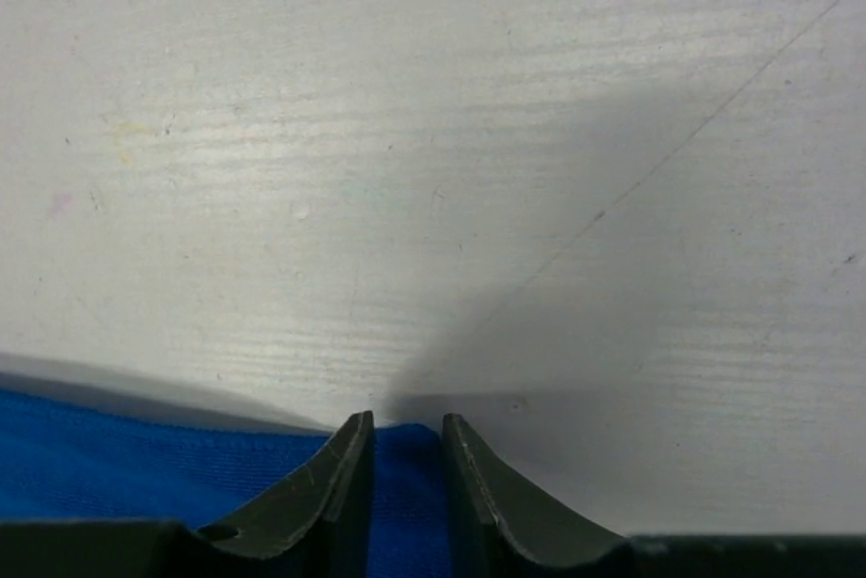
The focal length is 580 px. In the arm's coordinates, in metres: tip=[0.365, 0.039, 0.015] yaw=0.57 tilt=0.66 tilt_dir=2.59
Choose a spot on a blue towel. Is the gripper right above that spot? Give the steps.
Blue towel: at (16, 454)
Where the gripper would land: (412, 420)
Offset right in the picture ≈ -0.145 m
Offset up in the picture ≈ -0.030 m
Picture right, in the arm's axes = (cos(yaw), sin(yaw)) = (cos(0.57), sin(0.57)) = (0.842, 0.540)
Picture up, in the arm's axes = (-sin(yaw), cos(yaw)) = (-0.540, 0.842)
Move = offset right × picture right + offset up × picture up = -0.145 × (0.842, 0.540) + (-0.030) × (-0.540, 0.842) = (-0.106, -0.104) m
Goal = tip + move = (0.365, 0.039) + (-0.106, -0.104) = (0.259, -0.065) m
Distance to move = √((-0.106)² + (-0.104)²) = 0.148 m
Lined up (within 0.02 m)? 0.148 ≥ 0.02, so no
